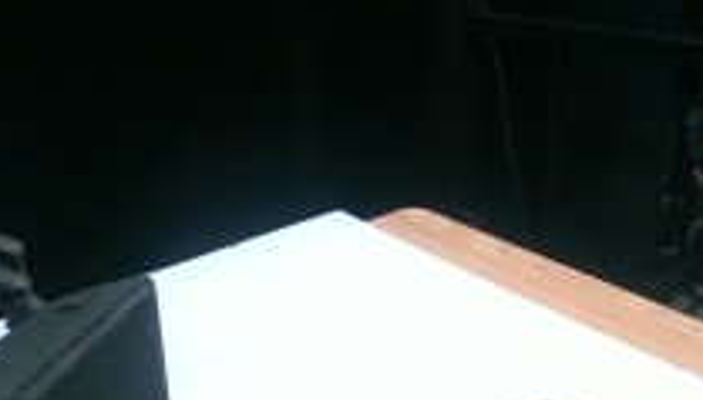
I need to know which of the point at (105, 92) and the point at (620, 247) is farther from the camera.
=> The point at (620, 247).
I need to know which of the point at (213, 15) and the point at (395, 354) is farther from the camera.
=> The point at (213, 15).
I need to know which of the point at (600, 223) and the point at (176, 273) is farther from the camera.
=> The point at (600, 223).
